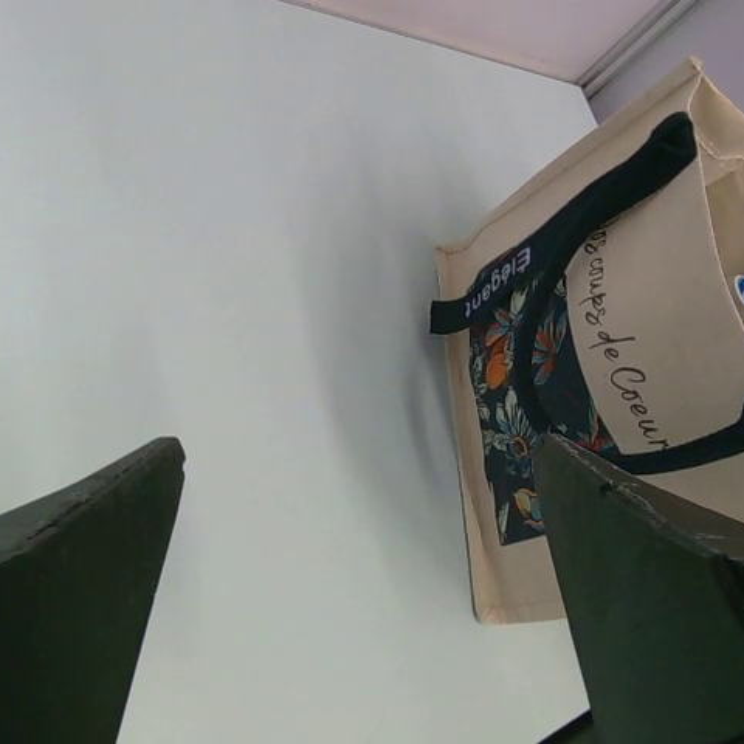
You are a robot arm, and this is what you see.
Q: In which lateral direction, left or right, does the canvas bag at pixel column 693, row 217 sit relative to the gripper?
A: right
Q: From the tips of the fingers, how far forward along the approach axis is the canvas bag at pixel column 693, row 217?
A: 0.198m
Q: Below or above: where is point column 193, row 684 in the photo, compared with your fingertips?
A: below
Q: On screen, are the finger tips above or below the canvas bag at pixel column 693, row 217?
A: below
